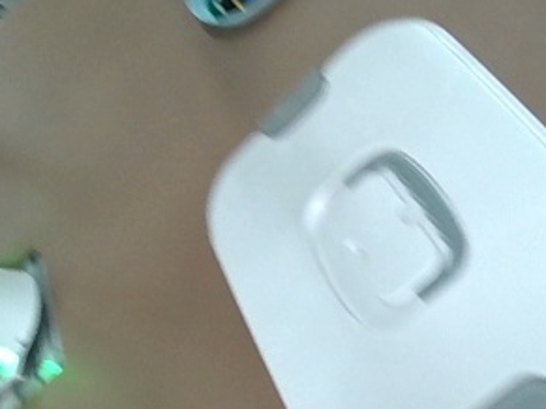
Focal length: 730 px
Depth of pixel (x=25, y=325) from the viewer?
93.4 centimeters
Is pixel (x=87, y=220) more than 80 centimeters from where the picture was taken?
yes
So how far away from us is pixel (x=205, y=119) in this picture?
91.1 centimeters
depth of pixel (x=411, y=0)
77.9 centimeters
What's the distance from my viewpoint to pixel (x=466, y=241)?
43.6 centimeters
